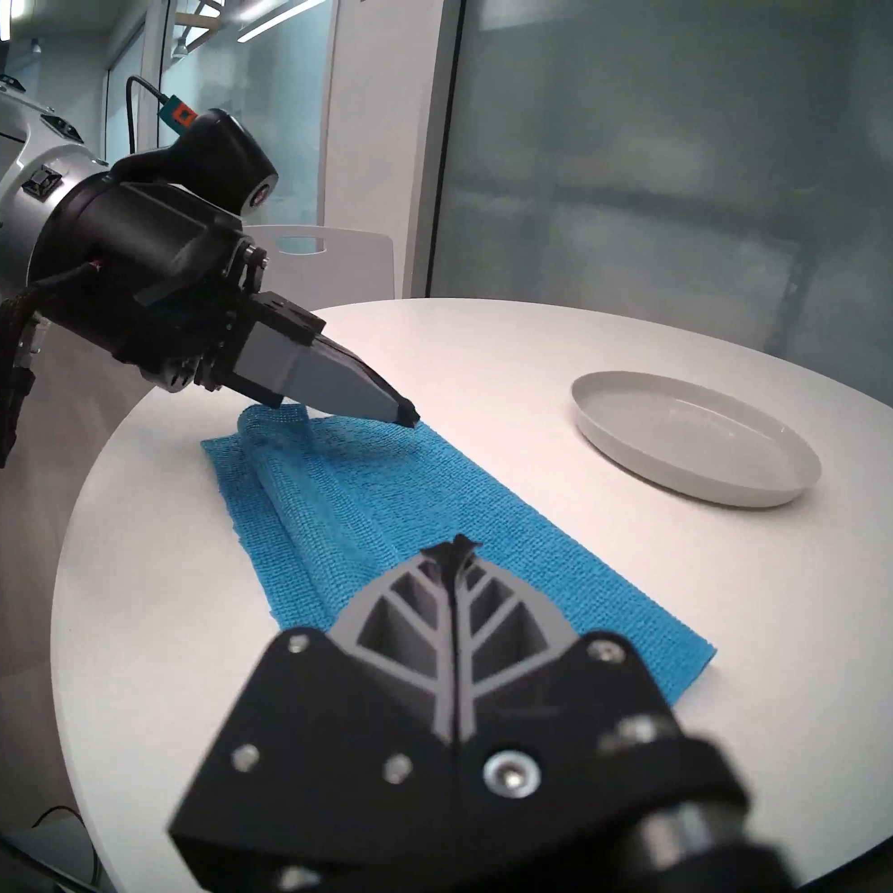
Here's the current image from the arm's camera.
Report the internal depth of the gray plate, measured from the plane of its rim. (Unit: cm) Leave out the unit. 1.8
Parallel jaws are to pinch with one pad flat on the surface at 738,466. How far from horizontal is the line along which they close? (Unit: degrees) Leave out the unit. 87
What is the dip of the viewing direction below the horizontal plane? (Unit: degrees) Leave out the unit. 30
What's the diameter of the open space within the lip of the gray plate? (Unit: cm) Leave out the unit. 17.5
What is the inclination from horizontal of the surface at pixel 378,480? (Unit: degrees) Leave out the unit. 2
